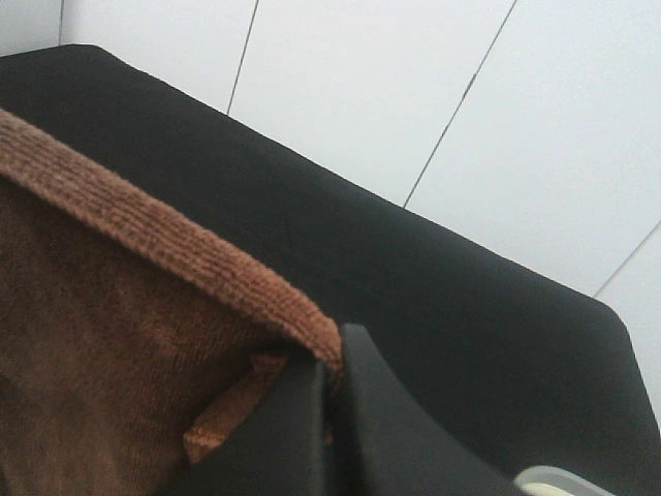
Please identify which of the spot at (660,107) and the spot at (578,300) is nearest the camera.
the spot at (660,107)

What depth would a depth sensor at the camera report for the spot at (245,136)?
~90.7 centimeters

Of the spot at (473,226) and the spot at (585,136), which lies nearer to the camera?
the spot at (585,136)

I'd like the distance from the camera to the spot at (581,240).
~84.3 centimeters

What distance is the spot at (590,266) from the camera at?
~86.0 centimeters

